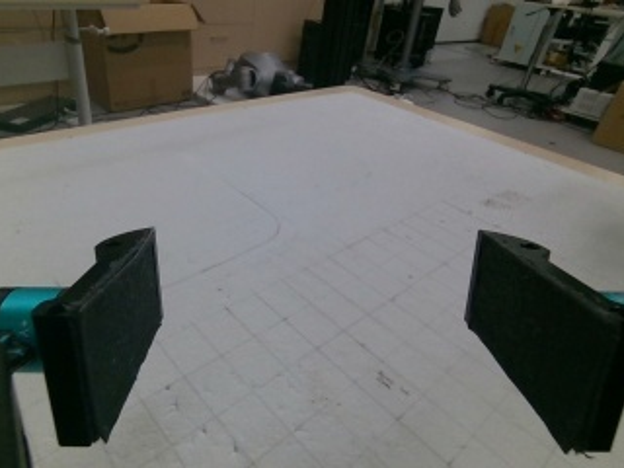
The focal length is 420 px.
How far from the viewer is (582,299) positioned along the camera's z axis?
7.3 centimetres

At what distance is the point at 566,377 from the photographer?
74 mm

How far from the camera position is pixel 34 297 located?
74 mm

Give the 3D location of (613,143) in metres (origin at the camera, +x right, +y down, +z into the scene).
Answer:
(1.816, -0.550, 2.727)

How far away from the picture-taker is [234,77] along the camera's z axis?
248.5 centimetres

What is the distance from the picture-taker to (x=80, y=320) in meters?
0.061

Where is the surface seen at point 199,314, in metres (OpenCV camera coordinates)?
(-0.058, 0.041, 0.212)

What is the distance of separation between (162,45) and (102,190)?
7.422 feet

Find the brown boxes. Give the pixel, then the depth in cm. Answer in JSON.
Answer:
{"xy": [143, 49], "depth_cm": 215.6}

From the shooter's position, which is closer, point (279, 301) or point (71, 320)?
point (71, 320)

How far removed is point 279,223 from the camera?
29.6 cm

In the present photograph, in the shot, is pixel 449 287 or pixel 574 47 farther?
pixel 574 47

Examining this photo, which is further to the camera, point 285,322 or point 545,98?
point 545,98

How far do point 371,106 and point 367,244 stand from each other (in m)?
0.338

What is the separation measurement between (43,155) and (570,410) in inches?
15.11

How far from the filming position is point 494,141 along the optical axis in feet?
1.671

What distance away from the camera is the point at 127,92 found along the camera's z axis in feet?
7.236

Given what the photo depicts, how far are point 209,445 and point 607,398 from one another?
0.134 meters
